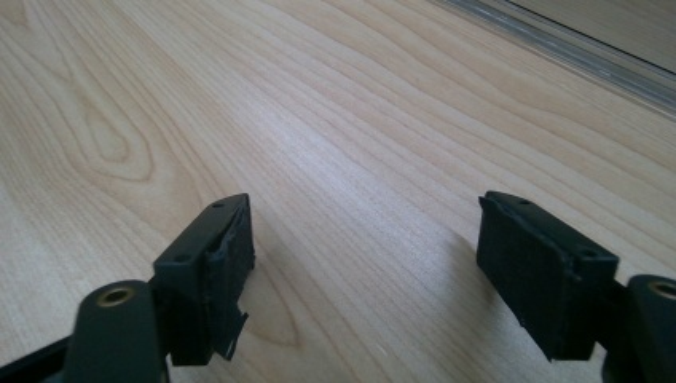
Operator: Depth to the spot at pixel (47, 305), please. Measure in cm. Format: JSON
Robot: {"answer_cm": 9.8}
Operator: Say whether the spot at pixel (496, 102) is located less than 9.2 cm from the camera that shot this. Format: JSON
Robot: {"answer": false}
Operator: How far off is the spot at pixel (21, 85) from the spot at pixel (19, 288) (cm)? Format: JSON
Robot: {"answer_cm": 9.2}
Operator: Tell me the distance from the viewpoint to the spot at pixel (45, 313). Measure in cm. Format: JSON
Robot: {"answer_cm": 9.7}
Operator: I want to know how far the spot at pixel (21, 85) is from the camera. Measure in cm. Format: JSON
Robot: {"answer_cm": 14.3}
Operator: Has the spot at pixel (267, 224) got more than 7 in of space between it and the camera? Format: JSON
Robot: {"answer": false}
